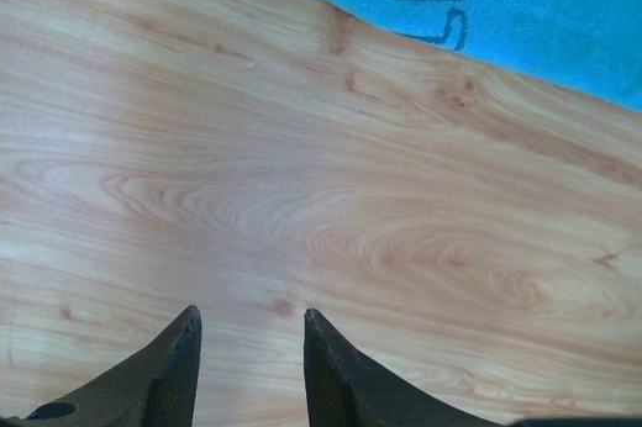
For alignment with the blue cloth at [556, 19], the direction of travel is right.
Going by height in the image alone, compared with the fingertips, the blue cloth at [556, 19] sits higher.
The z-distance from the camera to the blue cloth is 27.6 cm.
